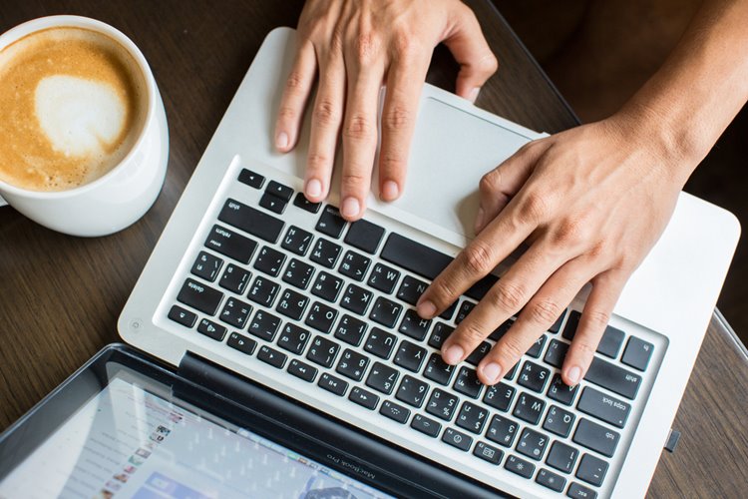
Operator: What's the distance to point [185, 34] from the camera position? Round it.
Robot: Somewhere near 68cm.
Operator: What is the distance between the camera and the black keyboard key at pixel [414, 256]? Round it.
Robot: About 62cm.
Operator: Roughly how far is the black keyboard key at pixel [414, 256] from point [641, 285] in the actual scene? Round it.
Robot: I get 14cm.
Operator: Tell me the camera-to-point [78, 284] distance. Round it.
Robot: The depth is 65cm.
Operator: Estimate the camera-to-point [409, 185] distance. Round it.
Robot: 63cm.
